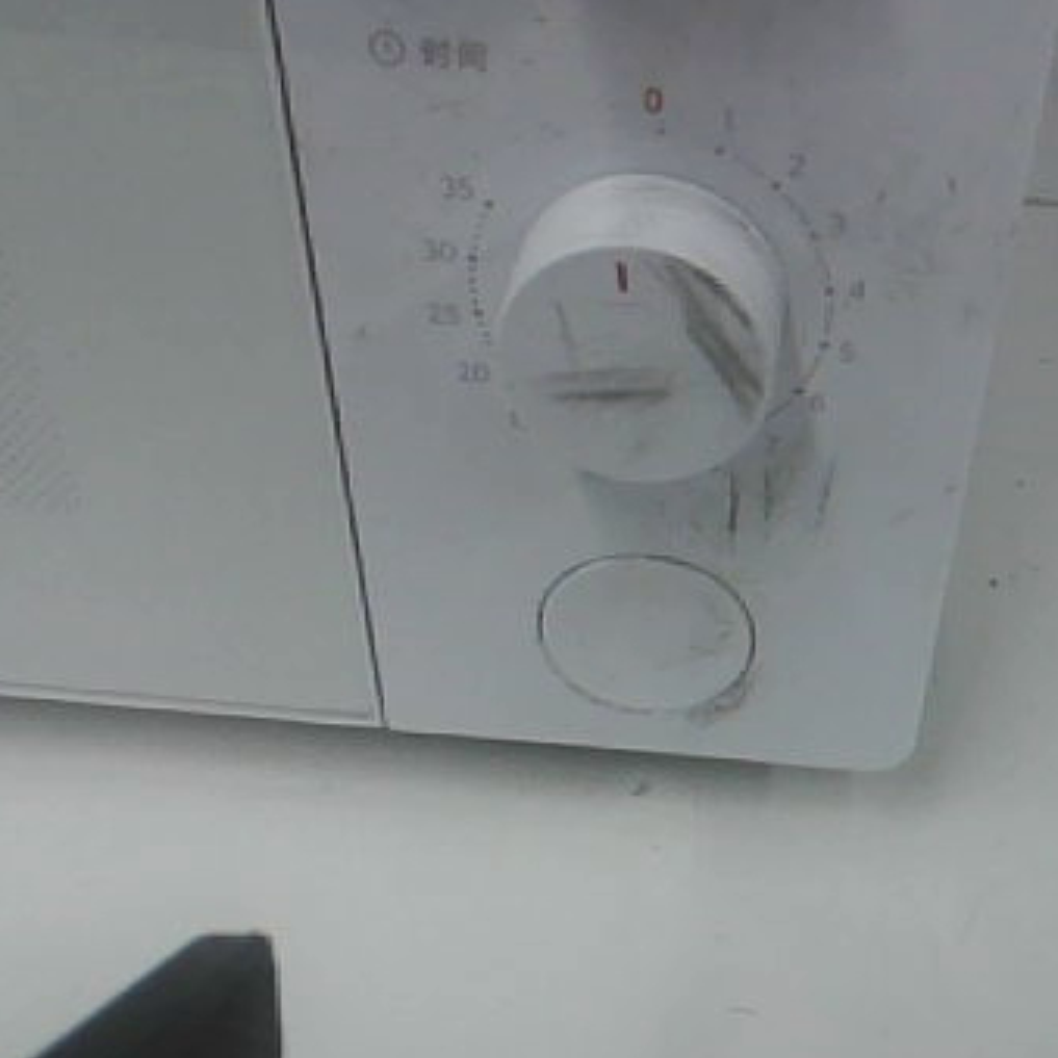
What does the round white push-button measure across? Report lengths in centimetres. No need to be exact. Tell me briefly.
Somewhere near 4 centimeters.
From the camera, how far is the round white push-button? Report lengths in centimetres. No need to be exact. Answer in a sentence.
It's about 25 centimeters away.
